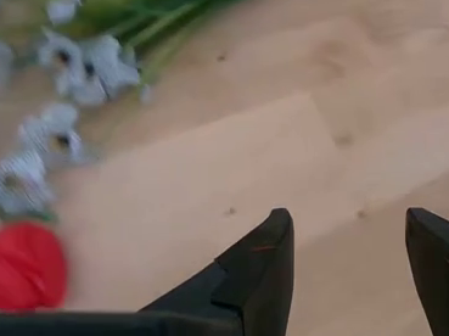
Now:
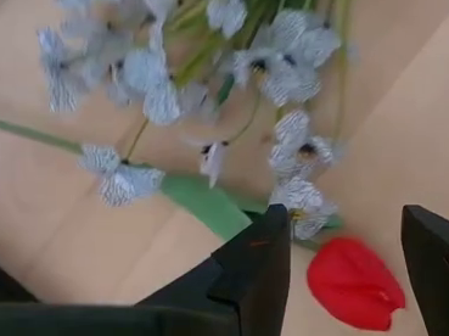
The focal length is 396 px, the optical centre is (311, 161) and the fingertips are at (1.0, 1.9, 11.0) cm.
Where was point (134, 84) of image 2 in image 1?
out of view
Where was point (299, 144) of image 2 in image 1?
[57, 130]
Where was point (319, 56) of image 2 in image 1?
[114, 78]
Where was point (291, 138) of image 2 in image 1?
[53, 122]
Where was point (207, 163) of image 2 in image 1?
out of view
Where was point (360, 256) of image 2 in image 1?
[44, 242]
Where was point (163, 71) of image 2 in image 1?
out of view
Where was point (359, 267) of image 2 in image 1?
[36, 253]
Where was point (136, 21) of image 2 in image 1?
out of view
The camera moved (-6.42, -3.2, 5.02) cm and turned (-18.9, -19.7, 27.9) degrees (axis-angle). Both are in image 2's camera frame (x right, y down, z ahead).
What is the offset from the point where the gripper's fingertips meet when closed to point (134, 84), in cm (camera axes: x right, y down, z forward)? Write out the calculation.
Same point in image 1: out of view, so can't triangulate
Depth ≈ 16.5 cm
Right of the camera = (x - centre x) · depth / focal length = (134 - 311) · 16.5 / 396 = -7.4 cm
Down from the camera = (y - centre y) · depth / focal length = (84 - 161) · 16.5 / 396 = -3.2 cm
Offset = (right, down, depth) - fingertips = (-7.4, -3.2, 16.5) - (1.0, 1.9, 11.0) = (-8.4, -5.1, 5.5) cm
Between the fingers? no
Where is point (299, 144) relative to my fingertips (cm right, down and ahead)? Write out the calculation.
Same point in image 1: (57, 130)
Lens distortion: small
Without the rotation = (57, 130) rotated by (18.9, 19.7, -27.9) degrees = (195, 92)
Disparity in x = 195 - 299 = -104 px
Pixels from centre = 195 - 311 = -116 px
Depth = (focal length · move right - pixels from centre · move ahead) / disparity = (396 · (-6.42) - (-116) · 5.02) / (-104) = (-2542.32 - (-582.32)) / (-104) = -1960 / (-104) = 18.8 cm
Right of the camera = (x - centre x) · depth / focal length = (299 - 311) · 18.8 / 396 = -0.6 cm
Down from the camera = (y - centre y) · depth / focal length = (144 - 161) · 18.8 / 396 = -0.8 cm
Offset = (right, down, depth) - fingertips = (-0.6, -0.8, 18.8) - (1.0, 1.9, 11.0) = (-1.6, -2.7, 7.8) cm
Between the fingers? no
